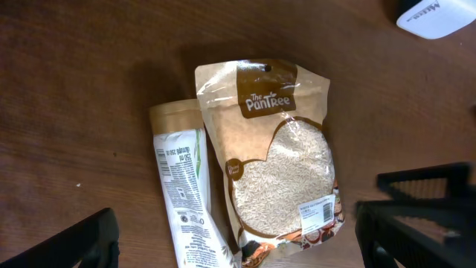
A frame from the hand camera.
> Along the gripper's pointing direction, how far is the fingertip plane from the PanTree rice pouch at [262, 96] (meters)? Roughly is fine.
0.19
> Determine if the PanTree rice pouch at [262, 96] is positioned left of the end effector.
no
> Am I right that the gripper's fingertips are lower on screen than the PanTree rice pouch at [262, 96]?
yes
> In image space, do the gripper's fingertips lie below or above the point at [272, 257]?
above
